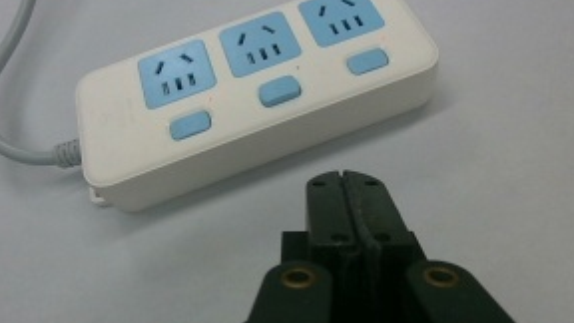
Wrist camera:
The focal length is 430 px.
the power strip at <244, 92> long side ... 16.4 cm
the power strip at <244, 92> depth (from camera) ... 19.5 cm
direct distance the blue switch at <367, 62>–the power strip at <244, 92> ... 5.7 cm
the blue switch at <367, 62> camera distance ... 19.5 cm
